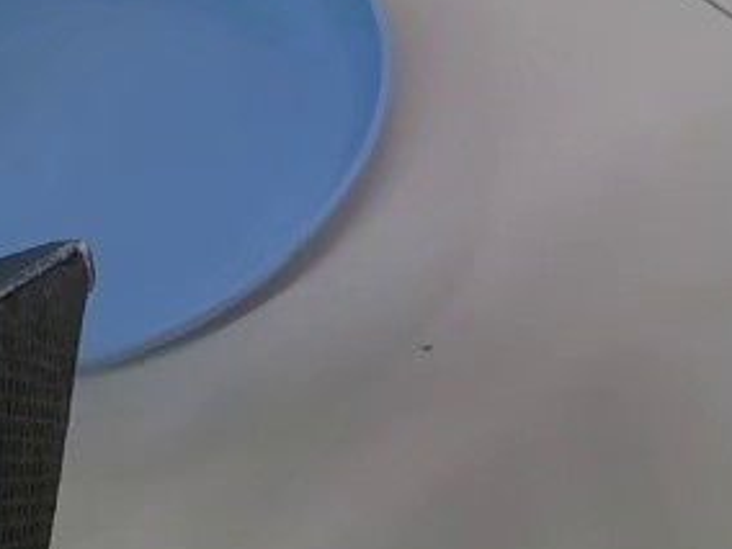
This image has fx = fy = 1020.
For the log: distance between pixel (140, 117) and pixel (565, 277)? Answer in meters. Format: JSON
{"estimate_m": 0.128}

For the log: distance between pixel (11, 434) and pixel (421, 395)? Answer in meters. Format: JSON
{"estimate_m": 0.166}

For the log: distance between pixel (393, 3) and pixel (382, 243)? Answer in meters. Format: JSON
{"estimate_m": 0.097}

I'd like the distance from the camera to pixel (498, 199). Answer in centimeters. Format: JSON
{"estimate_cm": 27.3}

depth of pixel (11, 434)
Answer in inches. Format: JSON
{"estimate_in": 3.1}

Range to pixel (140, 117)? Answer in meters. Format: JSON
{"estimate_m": 0.291}

